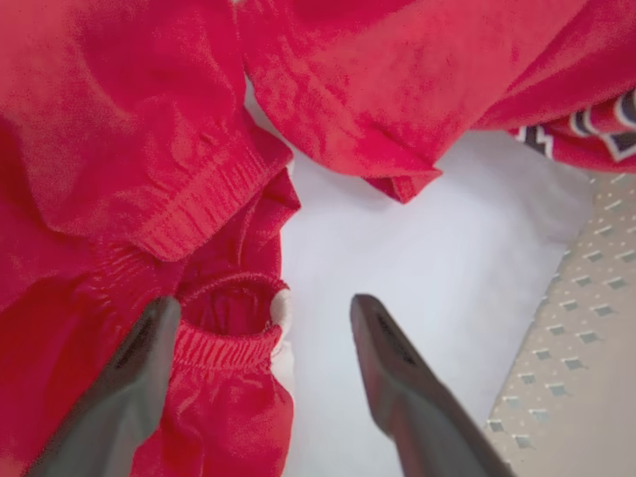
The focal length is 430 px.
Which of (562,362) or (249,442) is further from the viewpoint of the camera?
(562,362)

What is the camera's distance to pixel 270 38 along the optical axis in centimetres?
14.0

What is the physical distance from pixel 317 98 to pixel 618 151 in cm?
9.7

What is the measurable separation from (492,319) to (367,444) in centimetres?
8.5

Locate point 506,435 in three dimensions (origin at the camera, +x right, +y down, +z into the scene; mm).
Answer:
(80, 85, 185)

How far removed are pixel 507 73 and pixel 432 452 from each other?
10.6 cm

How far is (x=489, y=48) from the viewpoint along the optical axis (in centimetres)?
12.4

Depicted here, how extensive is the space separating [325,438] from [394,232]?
0.099m

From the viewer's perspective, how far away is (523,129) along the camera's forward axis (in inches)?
6.24

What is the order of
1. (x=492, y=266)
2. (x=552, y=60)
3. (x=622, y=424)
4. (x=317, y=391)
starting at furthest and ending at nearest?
(x=492, y=266) → (x=317, y=391) → (x=622, y=424) → (x=552, y=60)

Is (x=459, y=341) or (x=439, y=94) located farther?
(x=459, y=341)

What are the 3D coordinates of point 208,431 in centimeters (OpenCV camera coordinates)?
(-3.9, 6.9, 14.3)

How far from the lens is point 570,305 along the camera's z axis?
0.206m

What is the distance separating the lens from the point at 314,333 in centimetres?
19.3

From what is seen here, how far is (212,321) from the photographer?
151 millimetres

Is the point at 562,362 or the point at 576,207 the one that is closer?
the point at 562,362

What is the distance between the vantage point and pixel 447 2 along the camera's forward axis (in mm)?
120

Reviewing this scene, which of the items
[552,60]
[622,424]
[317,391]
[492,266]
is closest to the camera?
[552,60]

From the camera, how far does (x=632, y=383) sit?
161 millimetres

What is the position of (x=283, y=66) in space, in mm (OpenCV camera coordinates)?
(-11, -53, 135)

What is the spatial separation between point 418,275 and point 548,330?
6.5 cm

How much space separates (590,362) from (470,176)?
93 millimetres

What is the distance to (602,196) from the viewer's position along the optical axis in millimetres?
218
